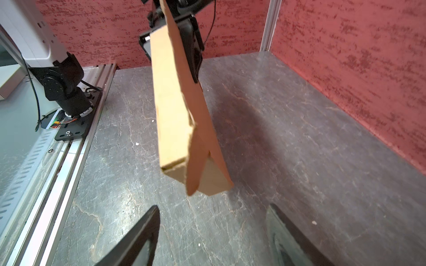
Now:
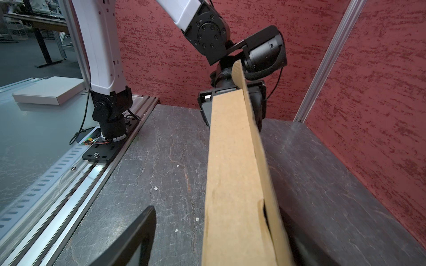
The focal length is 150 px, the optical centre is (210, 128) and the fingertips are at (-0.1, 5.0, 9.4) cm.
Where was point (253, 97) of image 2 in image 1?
[185, 28]
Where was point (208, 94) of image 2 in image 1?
[147, 35]
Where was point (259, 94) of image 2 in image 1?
[189, 25]
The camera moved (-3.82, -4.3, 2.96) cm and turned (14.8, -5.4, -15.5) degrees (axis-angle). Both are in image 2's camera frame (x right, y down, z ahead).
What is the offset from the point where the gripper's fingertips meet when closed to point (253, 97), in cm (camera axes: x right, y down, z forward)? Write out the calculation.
Same point in image 1: (185, 28)
Lens distortion: small
Without the rotation = (185, 28) rotated by (-14.8, 5.4, 15.5) degrees = (221, 76)
Shift in x = 221 - 253 = -32 px
Pixels from centre = 221 - 210 = 11 px
Depth = (focal length * move right - pixels from centre * move ahead) / shift = (150 * (-3.82) - 11 * 2.96) / (-32) = (-573 - 32.56) / (-32) = -605.56 / (-32) = 18.9 cm
Right of the camera ≈ 5.4 cm
Down from the camera ≈ -3.7 cm
Offset = (right, down, depth) - fingertips = (5.4, -3.7, 18.9) - (-0.1, 5.0, 9.4) = (5.5, -8.7, 9.5) cm
Between the fingers? no
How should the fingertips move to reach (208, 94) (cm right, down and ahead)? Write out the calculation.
Same point in image 1: (147, 35)
Lens distortion: small, but non-square pixels can throw off triangulation
Depth by eye ≈ 22.6 cm
Right of the camera ≈ -0.4 cm
Down from the camera ≈ -4.9 cm
Offset = (right, down, depth) - fingertips = (-0.4, -4.9, 22.6) - (-0.1, 5.0, 9.4) = (-0.3, -9.9, 13.2) cm
Between the fingers? no
